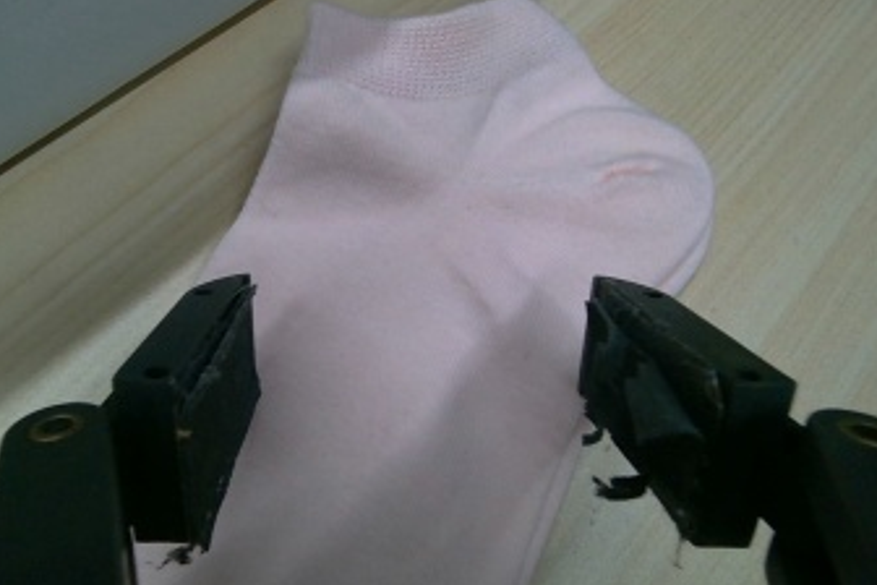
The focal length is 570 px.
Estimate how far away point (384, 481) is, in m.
0.111
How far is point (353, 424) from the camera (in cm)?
11.4
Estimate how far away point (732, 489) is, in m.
0.066
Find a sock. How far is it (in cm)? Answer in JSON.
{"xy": [473, 181], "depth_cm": 13.4}
